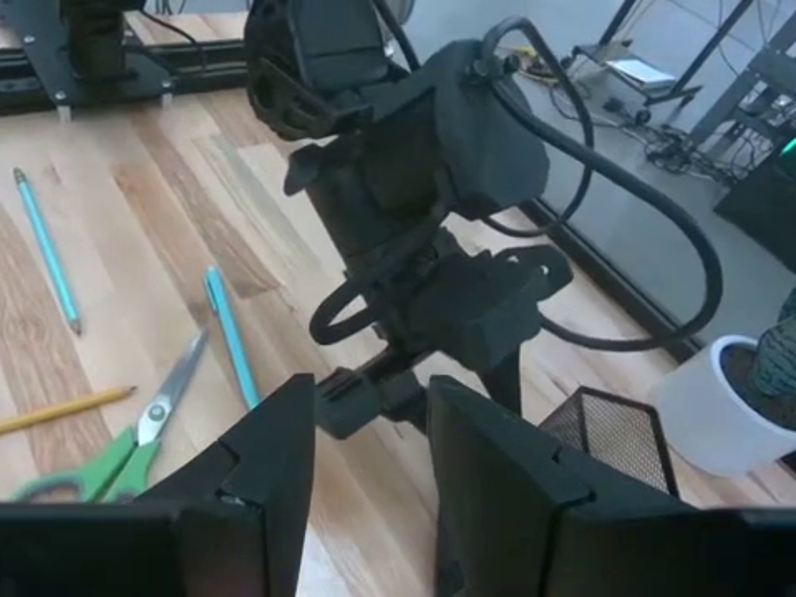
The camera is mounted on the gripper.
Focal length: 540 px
Where along the depth axis is the thin teal pen at (45, 242), counting from the camera? Reply in plain English. Answer: It's about 43cm away.
How far is the thin teal pen at (45, 242) displaced sideways from the gripper fingers? Reply in plain English. Answer: It comes to 23cm to the left.
